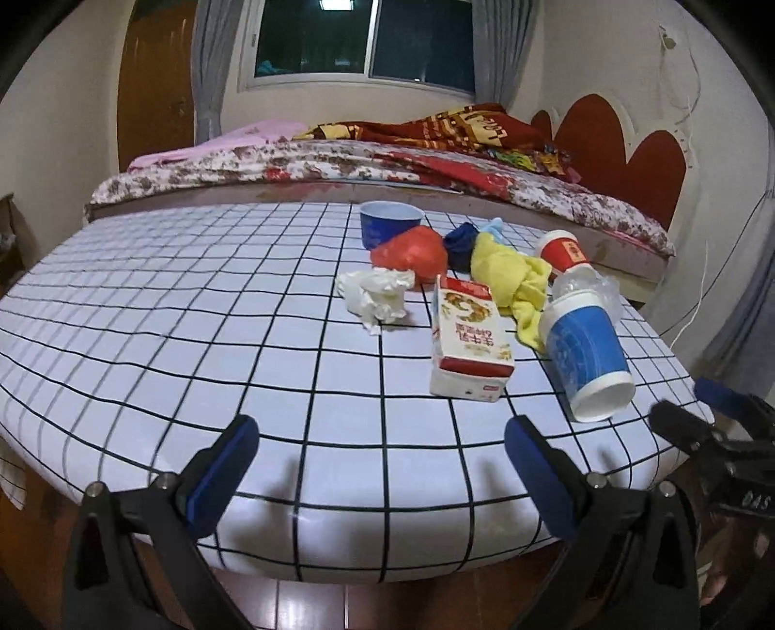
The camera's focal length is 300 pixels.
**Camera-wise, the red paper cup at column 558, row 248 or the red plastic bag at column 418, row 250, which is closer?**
The red plastic bag.

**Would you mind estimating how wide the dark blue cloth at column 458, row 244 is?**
3.4 cm.

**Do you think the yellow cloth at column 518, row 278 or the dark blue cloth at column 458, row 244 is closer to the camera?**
The yellow cloth.

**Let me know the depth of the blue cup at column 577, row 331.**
17.9 cm.

